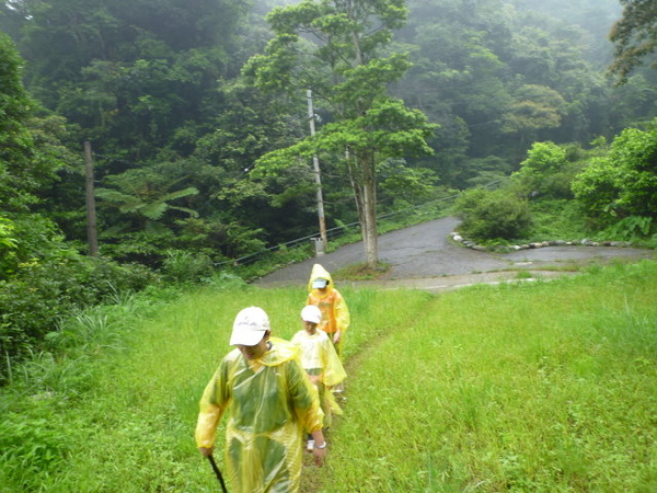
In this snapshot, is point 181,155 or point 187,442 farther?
point 181,155

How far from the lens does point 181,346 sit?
7.04 meters

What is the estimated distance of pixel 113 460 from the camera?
13.0 ft

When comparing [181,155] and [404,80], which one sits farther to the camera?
[404,80]

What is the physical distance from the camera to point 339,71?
1493 centimetres

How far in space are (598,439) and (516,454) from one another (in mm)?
695

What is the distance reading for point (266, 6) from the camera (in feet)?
111

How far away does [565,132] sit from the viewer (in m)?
37.2

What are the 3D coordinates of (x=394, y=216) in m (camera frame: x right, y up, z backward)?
(4.21, 1.92, -27.28)

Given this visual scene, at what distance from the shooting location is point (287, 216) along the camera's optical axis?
75.9ft

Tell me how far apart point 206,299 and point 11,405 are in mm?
6608

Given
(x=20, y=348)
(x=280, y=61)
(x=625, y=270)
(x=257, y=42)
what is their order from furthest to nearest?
(x=257, y=42) → (x=280, y=61) → (x=625, y=270) → (x=20, y=348)

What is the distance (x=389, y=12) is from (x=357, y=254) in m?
9.80

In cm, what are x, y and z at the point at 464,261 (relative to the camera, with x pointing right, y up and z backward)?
(510, -55, -1603)

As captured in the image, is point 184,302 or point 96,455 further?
point 184,302

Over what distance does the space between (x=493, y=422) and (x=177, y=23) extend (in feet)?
88.7

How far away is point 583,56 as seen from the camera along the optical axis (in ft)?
146

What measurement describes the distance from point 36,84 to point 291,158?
51.0ft

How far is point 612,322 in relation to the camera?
214 inches

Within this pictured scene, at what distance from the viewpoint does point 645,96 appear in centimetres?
3472

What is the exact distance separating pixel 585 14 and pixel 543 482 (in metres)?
65.0

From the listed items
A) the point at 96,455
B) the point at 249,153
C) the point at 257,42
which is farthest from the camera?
the point at 257,42

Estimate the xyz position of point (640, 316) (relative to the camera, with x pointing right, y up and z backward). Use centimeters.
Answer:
(408, -91, -562)
